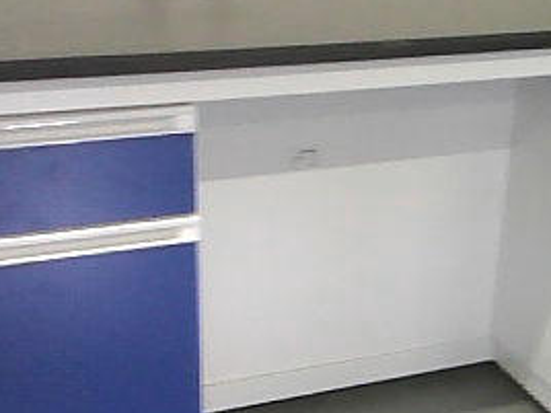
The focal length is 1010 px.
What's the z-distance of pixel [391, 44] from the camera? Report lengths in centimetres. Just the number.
131.5
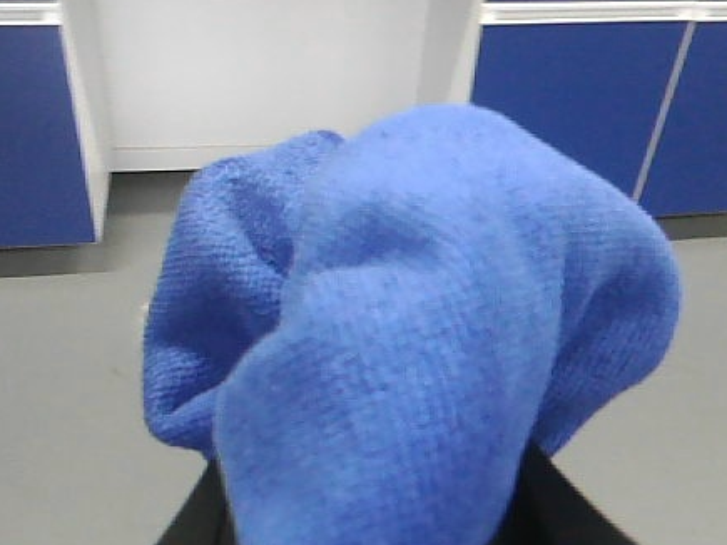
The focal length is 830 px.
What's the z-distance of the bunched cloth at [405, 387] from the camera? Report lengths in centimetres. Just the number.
8.0
